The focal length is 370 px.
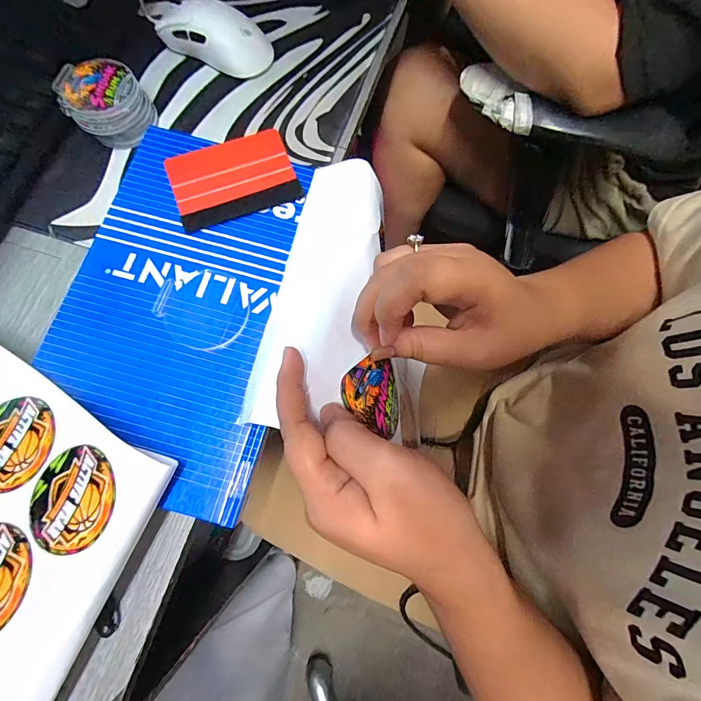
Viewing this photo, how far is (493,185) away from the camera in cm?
60.5

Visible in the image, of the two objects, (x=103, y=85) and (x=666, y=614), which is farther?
(x=103, y=85)

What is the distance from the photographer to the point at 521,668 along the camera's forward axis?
0.641 ft

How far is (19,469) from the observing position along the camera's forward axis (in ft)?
0.769

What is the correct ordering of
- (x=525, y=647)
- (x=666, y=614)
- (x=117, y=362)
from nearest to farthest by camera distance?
(x=666, y=614)
(x=525, y=647)
(x=117, y=362)

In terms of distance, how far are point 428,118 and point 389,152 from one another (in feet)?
0.248

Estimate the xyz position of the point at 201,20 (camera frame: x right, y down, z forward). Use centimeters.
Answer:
(-14.3, -31.6, 35.4)

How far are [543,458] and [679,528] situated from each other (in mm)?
107

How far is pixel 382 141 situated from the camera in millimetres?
581

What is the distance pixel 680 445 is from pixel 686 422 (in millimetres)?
13

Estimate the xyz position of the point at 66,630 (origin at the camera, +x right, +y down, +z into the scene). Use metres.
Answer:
(-0.156, 0.154, 0.202)

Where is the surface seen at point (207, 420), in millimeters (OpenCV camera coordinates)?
(-101, 50, 261)

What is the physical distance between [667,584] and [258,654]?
0.699 meters

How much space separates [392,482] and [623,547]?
145 millimetres

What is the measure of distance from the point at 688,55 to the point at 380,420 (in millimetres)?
470

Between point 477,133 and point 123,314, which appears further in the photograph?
point 477,133

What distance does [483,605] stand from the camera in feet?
0.591

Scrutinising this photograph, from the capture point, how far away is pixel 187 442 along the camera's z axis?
0.840ft

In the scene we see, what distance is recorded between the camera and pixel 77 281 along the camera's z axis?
0.288 metres

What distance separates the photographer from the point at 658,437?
21.6 centimetres

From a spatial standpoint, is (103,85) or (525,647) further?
(103,85)

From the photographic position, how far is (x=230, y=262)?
0.963ft

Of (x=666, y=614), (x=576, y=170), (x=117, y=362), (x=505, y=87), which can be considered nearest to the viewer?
(x=666, y=614)
